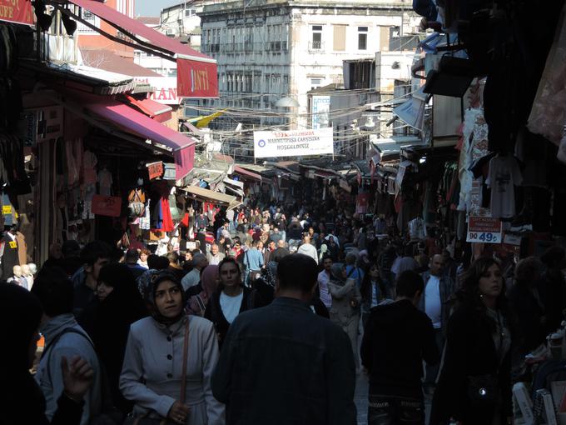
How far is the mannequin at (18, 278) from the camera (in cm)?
1372.7
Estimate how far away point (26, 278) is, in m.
13.92
